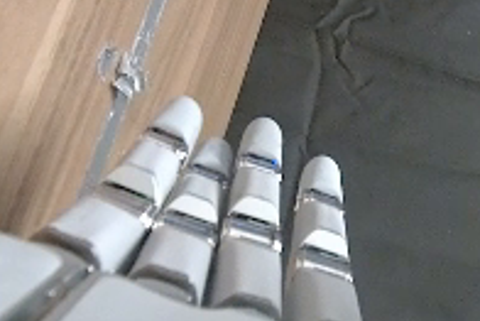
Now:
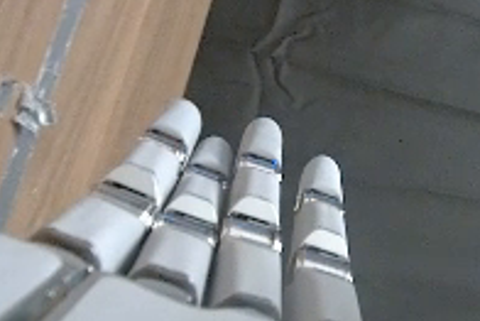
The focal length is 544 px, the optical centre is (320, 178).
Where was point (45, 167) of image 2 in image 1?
[132, 132]
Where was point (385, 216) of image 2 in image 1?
[440, 201]
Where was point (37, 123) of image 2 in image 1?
[132, 89]
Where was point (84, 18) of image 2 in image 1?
out of view
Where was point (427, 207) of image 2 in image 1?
out of view
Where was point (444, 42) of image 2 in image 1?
out of view
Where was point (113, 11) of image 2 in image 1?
out of view
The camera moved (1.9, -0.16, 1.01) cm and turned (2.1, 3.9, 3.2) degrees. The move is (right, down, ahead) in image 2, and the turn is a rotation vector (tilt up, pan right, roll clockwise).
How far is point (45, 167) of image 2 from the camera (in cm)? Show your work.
In image 1: (132, 132)
Lens distortion: small
Without the rotation = (132, 132) rotated by (-2.1, -3.9, -3.2) degrees = (88, 163)
Disparity in x = 88 - 45 = 43 px
Pixels from centre = 88 - 320 = -232 px
Depth = (focal length * move right - pixels from centre * move ahead) / disparity = (544 * 1.9 - (-232) * 1.01) / 43 = (1033.6 - (-234.32)) / 43 = 1267.92 / 43 = 29.5 cm
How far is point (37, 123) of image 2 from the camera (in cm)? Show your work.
In image 1: (132, 89)
Lens distortion: small, but non-square pixels can throw off triangulation
Depth by eye: about 26.7 cm
